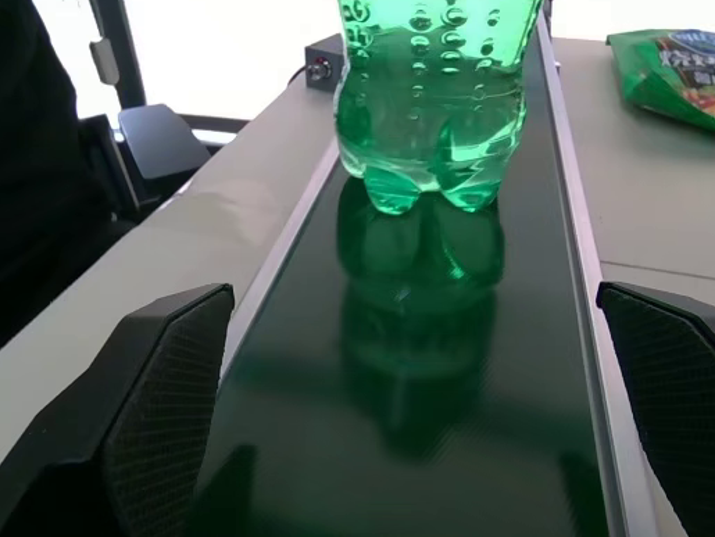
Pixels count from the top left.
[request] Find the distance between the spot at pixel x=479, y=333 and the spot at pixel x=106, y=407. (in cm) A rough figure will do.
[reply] 9 cm
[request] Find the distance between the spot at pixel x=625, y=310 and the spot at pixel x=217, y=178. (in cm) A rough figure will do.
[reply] 28 cm
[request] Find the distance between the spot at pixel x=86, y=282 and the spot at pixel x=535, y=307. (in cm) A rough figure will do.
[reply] 21 cm
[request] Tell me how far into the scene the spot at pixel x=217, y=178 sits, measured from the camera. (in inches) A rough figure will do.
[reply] 13 in
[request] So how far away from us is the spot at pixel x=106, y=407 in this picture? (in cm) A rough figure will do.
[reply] 6 cm
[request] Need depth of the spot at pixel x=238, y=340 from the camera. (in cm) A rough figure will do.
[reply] 13 cm
